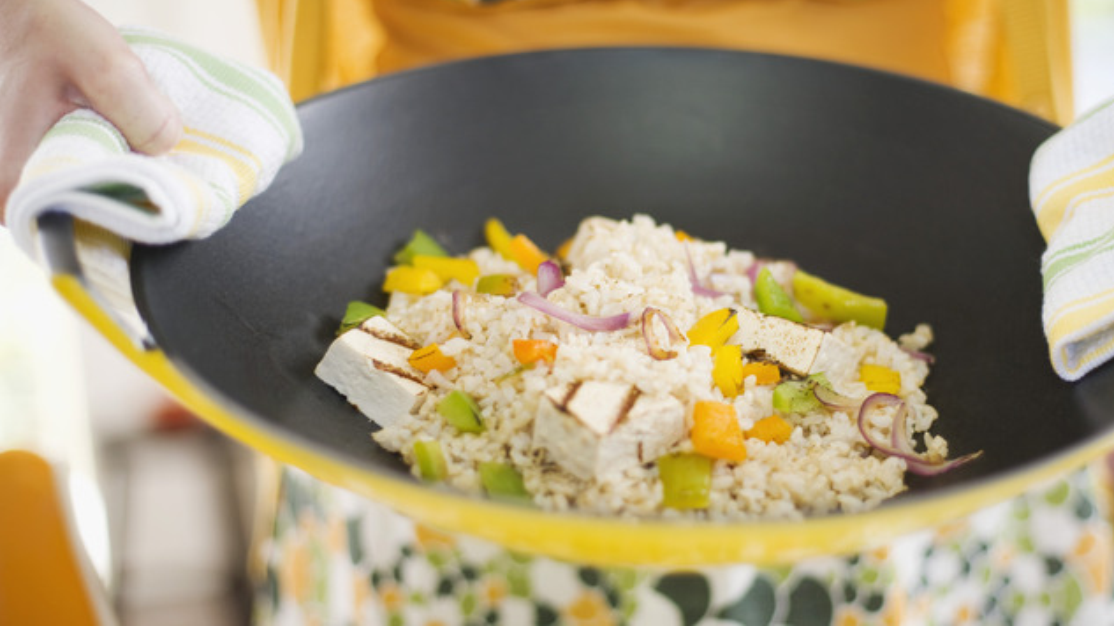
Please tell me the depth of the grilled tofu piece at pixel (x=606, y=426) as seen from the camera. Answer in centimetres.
39.8
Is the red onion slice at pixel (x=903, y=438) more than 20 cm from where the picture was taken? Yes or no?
yes
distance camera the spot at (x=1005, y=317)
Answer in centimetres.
46.8
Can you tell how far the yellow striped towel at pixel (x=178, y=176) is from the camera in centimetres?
40.7
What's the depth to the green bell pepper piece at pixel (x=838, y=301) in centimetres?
49.0
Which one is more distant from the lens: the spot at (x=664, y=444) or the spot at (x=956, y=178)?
spot at (x=956, y=178)
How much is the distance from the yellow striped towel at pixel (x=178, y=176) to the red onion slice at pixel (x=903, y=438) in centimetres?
21.7
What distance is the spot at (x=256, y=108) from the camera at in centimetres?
45.3
